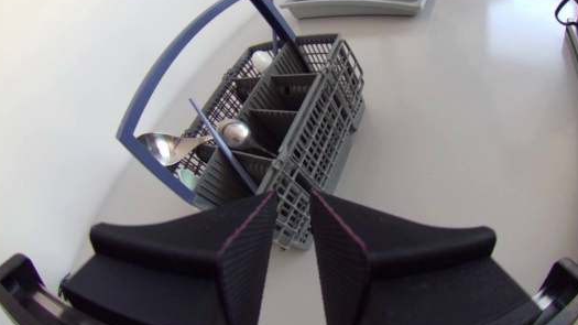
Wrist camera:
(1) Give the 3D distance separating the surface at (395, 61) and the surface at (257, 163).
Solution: Around 276 millimeters
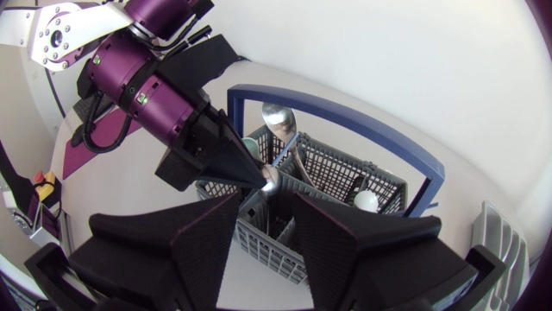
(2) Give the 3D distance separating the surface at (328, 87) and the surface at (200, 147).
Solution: Around 621 millimeters
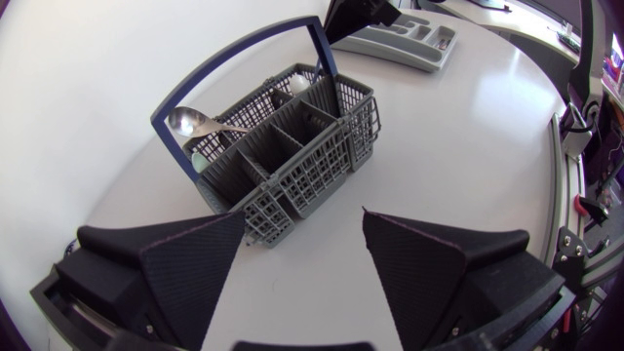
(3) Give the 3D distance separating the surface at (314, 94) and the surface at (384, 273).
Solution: Around 239 millimeters
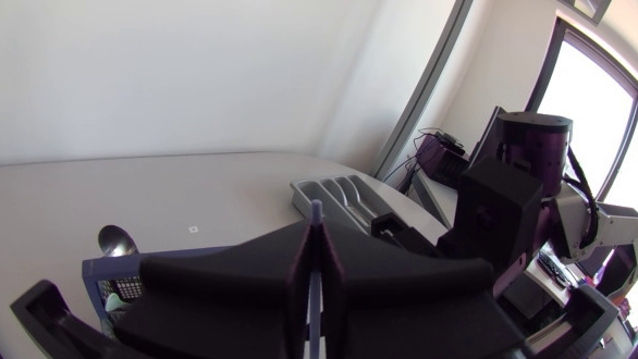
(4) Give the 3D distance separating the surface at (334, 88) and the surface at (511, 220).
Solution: Around 860 millimeters
